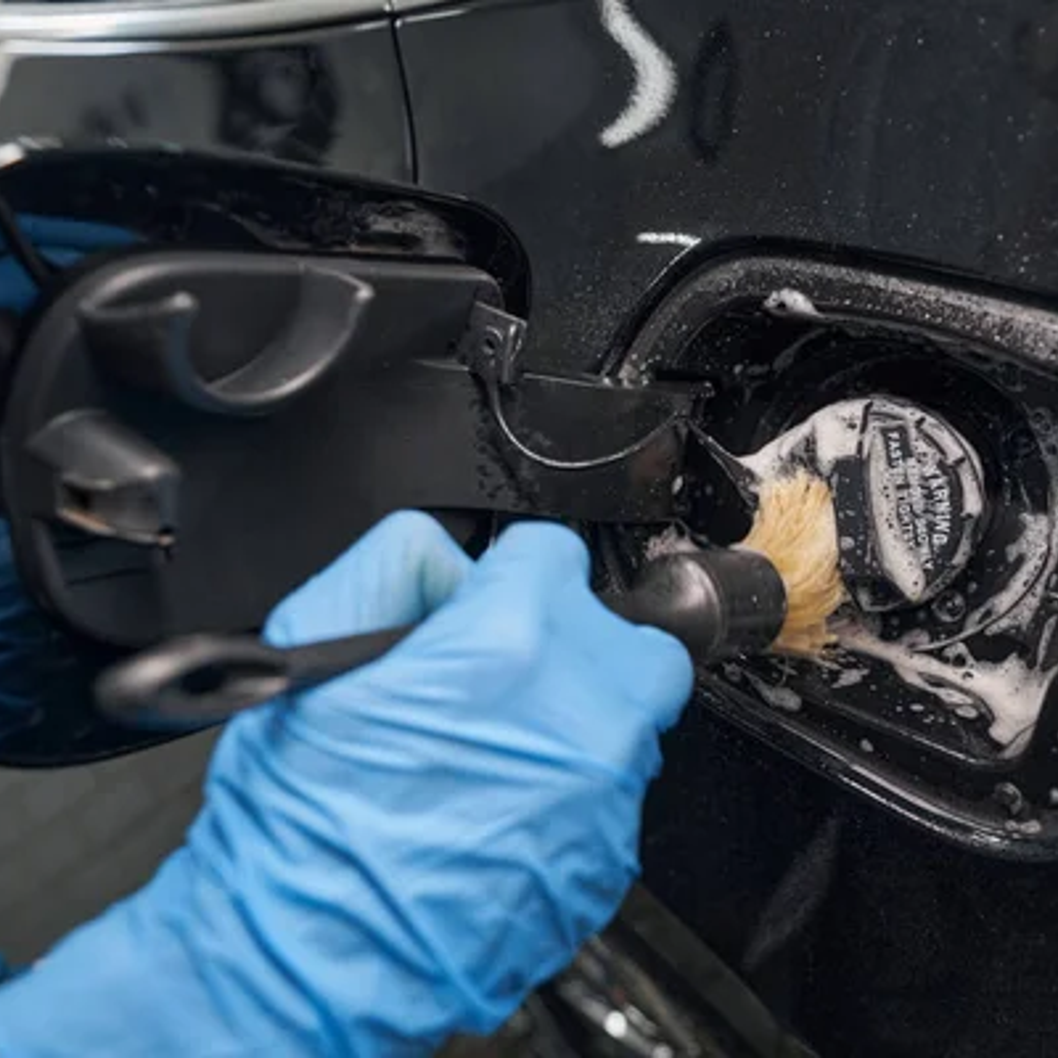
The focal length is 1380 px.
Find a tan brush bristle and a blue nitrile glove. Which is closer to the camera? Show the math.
Tan brush bristle: at (800, 556), depth ≈ 40.4 cm
Blue nitrile glove: at (384, 823), depth ≈ 32.2 cm
Comparison: 32.2 < 40.4
Closer to the camera: blue nitrile glove
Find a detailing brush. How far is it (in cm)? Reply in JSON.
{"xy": [662, 596], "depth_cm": 36.4}
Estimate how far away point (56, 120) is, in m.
0.390
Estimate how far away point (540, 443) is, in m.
0.406
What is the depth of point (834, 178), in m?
0.375
